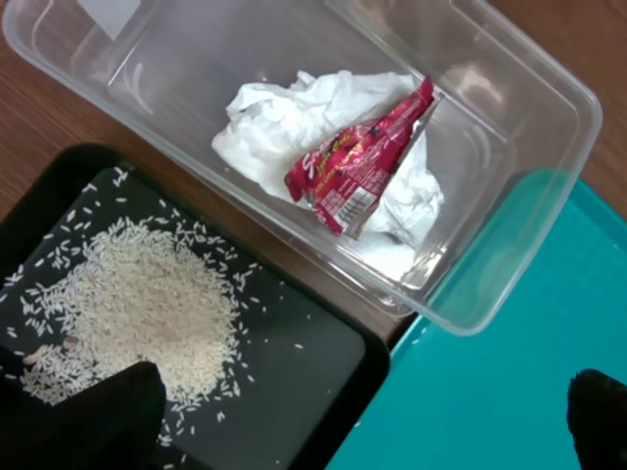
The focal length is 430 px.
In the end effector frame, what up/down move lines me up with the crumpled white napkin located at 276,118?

Up by 15 mm

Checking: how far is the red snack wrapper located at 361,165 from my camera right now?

305 mm

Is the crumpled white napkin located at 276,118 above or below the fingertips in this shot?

Above

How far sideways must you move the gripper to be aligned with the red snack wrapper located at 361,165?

Left by 5 mm

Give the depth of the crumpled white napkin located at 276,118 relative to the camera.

302 mm

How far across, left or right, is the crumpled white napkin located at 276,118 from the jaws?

Left by 66 mm

